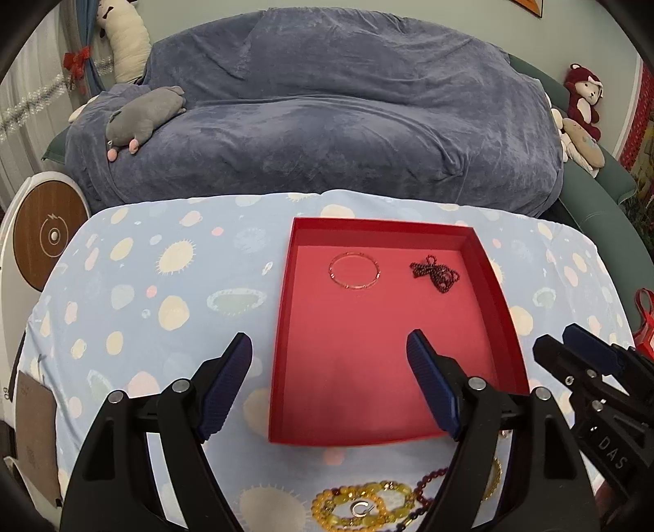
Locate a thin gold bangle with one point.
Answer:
[354,271]

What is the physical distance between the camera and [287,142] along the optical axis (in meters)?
0.71

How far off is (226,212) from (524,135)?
123.2 cm

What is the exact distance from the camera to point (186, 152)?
69.8 cm

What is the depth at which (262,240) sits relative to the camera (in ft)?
1.12

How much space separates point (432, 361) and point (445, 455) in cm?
18.6

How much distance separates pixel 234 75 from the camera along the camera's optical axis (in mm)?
892

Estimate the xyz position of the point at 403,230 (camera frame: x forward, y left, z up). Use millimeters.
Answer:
(309, -96, 45)

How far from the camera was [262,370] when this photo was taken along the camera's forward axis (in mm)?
232

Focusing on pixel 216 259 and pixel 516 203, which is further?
pixel 516 203

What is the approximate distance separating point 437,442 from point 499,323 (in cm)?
14.7

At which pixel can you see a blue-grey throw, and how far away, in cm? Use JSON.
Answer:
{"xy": [327, 123], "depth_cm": 72.9}

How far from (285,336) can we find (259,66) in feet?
3.92

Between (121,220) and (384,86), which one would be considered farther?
(384,86)

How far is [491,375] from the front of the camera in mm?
222

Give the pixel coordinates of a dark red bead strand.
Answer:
[437,275]

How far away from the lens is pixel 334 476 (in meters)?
0.17

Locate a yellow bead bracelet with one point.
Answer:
[360,506]

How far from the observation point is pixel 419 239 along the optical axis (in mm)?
319

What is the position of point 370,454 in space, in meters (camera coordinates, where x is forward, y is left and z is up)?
(0.181, -0.040, -0.173)

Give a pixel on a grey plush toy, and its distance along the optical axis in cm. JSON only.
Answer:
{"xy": [141, 119], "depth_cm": 65.5}

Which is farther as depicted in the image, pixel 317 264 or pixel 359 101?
pixel 359 101

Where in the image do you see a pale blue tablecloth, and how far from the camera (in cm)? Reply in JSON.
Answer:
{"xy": [135, 287], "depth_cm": 28.2}
